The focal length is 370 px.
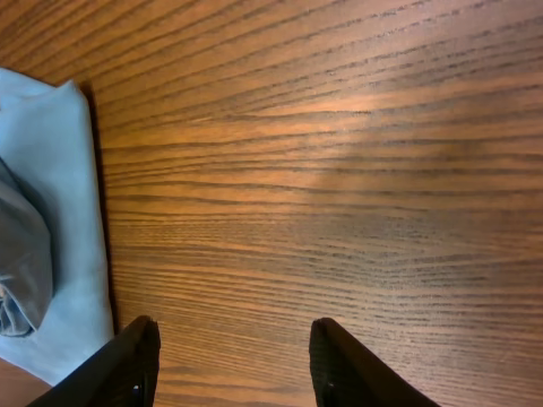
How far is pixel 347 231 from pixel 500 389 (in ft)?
0.324

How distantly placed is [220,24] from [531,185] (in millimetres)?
148

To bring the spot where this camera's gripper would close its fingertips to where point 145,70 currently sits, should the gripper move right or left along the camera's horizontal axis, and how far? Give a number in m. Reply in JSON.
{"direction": "left", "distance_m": 0.059}

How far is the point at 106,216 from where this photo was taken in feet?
0.771

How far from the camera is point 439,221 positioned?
0.166m

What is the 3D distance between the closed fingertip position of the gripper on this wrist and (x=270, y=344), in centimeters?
13.3

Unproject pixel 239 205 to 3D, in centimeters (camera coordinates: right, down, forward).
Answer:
(-1.8, 0.1, 19.7)

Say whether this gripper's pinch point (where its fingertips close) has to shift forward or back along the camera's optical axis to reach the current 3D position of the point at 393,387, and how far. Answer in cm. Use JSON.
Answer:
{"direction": "back", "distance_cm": 3.3}

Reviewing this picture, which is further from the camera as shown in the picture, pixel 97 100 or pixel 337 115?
pixel 97 100

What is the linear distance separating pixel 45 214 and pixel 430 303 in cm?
23.2

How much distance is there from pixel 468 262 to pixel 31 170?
9.82 inches

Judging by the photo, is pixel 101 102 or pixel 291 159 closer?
pixel 291 159

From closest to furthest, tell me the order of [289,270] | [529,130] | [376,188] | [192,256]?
[529,130] < [376,188] < [289,270] < [192,256]

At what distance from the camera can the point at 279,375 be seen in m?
0.222

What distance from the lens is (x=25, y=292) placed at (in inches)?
8.09

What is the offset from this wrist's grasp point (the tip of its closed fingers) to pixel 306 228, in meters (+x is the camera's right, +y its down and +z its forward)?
(0.027, -0.022, 0.093)

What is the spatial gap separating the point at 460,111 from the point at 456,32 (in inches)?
1.16

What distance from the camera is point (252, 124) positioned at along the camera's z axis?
0.596ft

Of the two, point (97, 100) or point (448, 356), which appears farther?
point (97, 100)

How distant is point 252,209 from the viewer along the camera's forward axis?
0.195 m

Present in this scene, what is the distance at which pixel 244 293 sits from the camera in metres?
0.213

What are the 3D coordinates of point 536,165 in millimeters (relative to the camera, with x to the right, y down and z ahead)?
(99, -14, 148)

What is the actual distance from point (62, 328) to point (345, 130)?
9.59 inches

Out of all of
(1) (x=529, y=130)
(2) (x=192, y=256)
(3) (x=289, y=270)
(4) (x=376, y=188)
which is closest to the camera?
(1) (x=529, y=130)

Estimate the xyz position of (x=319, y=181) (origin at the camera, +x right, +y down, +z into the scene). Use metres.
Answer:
(0.022, -0.011, 0.179)

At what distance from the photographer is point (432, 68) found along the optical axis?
150 millimetres

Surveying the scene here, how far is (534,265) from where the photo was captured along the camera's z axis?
0.159m
